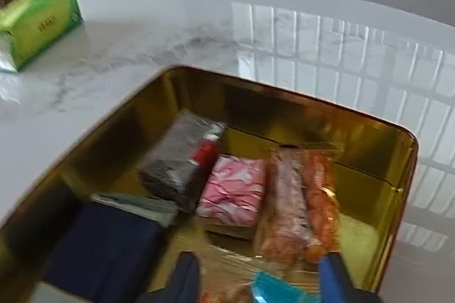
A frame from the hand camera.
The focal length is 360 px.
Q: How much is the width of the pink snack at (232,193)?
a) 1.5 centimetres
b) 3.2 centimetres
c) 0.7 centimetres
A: b
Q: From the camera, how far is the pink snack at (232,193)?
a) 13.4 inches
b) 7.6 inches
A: b
